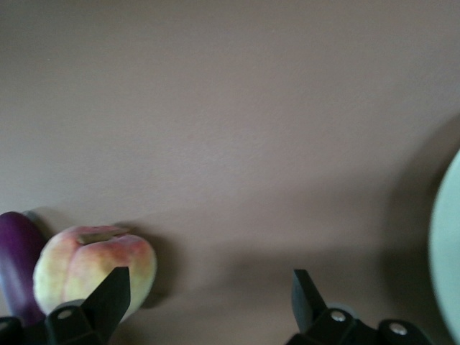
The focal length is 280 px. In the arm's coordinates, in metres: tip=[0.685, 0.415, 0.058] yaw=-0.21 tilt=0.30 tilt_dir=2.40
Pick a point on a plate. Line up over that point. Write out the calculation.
Plate: at (444, 231)
Where the gripper would land: (235, 252)
Gap right in the picture ≈ 0.133 m
Gap up in the picture ≈ 0.023 m
Picture right, in the arm's axes = (cos(yaw), sin(yaw)) = (cos(-0.21), sin(-0.21)) = (0.978, -0.208)
Picture up, in the arm's axes = (-sin(yaw), cos(yaw)) = (0.208, 0.978)
Move = gap right × picture right + gap up × picture up = 0.133 × (0.978, -0.208) + 0.023 × (0.208, 0.978) = (0.135, -0.005) m
Goal = tip + move = (0.685, 0.415) + (0.135, -0.005) = (0.820, 0.410) m
Distance to move = √(0.135² + (-0.005)²) = 0.135 m
Already lined up (within 0.02 m)? 0.135 ≥ 0.02, so no
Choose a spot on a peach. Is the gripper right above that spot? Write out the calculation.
Peach: at (80, 255)
Where the gripper would land: (235, 252)
Gap right in the picture ≈ -0.089 m
Gap up in the picture ≈ 0.009 m
Picture right, in the arm's axes = (cos(yaw), sin(yaw)) = (cos(-0.21), sin(-0.21)) = (0.978, -0.208)
Picture up, in the arm's axes = (-sin(yaw), cos(yaw)) = (0.208, 0.978)
Move = gap right × picture right + gap up × picture up = -0.089 × (0.978, -0.208) + 0.009 × (0.208, 0.978) = (-0.085, 0.027) m
Goal = tip + move = (0.685, 0.415) + (-0.085, 0.027) = (0.600, 0.442) m
Distance to move = √((-0.085)² + 0.027²) = 0.089 m
Lined up (within 0.02 m)? 0.089 ≥ 0.02, so no
